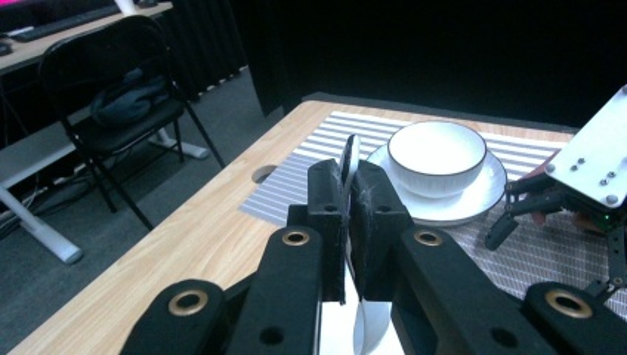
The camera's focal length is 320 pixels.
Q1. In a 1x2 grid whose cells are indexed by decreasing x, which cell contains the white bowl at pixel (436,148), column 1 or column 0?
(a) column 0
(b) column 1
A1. a

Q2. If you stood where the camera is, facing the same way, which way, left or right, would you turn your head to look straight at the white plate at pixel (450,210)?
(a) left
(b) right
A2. b

